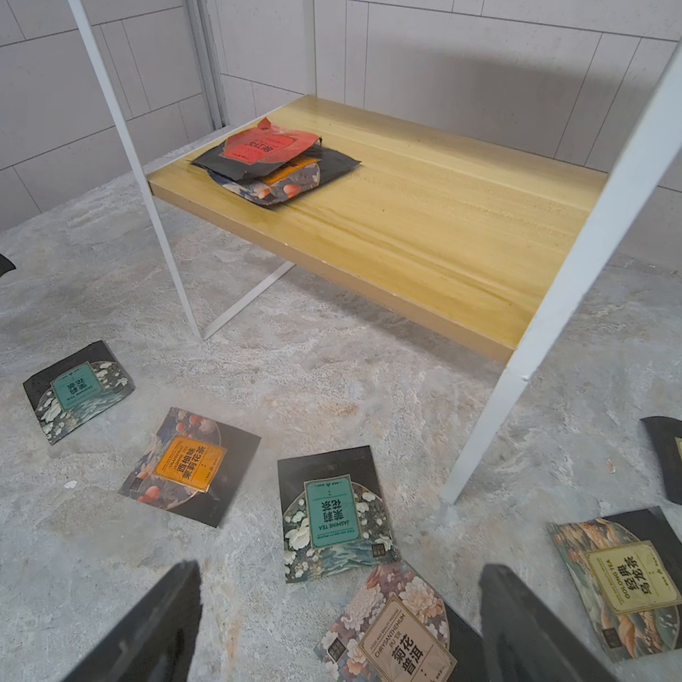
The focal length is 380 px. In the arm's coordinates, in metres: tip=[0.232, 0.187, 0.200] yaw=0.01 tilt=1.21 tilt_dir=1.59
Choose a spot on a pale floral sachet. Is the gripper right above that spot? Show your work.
Pale floral sachet: pixel (399, 626)
Going straight down, the gripper lands at: (347, 676)
Gap right in the image: about 0.033 m
Gap up in the image: about 0.025 m
Image right, in the arm's axes = (cos(yaw), sin(yaw)) = (cos(0.01), sin(0.01)) = (1.000, 0.010)
Image up, in the arm's axes = (-sin(yaw), cos(yaw)) = (-0.010, 1.000)
Move = gap right * image right + gap up * image up = 0.033 * (1.000, 0.010) + 0.025 * (-0.010, 1.000) = (0.033, 0.025) m
New position = tip + move = (0.232, 0.187) + (0.033, 0.025) = (0.265, 0.212) m
Length of the move = sqrt(0.033^2 + 0.025^2) = 0.041 m
Lined up (within 0.02 m)? 0.041 >= 0.02, so no
